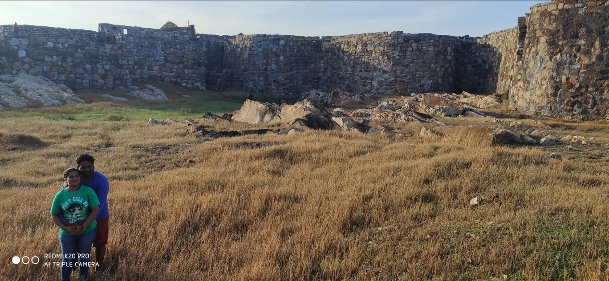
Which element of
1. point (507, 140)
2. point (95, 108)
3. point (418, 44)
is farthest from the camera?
point (418, 44)

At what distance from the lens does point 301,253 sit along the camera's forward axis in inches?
176

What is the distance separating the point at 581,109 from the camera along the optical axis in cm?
1417

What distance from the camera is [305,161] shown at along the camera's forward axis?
8.76m

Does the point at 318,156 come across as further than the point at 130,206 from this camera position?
Yes

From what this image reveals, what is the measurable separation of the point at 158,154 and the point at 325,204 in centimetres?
561

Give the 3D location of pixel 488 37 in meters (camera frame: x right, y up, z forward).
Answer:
(10.32, 5.79, 23.77)

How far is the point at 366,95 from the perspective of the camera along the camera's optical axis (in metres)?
23.6

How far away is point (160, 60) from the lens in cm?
2736

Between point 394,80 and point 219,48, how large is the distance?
1286 centimetres

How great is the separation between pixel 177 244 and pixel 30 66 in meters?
23.2

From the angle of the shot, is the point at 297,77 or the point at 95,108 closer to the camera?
the point at 95,108

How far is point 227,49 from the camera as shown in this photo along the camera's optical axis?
2995 cm

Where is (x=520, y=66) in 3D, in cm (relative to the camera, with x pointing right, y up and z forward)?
(836, 287, 1639)

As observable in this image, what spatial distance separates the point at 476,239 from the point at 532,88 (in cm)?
1274

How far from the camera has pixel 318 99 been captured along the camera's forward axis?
2381 cm

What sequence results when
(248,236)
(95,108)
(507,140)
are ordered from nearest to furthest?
(248,236) < (507,140) < (95,108)

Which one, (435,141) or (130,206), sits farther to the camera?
(435,141)

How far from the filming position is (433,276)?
4062 mm

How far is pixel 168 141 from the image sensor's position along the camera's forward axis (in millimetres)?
11336

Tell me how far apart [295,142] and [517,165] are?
4976 mm

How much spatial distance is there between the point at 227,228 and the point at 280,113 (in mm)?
10050

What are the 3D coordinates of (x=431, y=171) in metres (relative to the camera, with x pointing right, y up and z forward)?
(2.14, -0.52, 7.15)
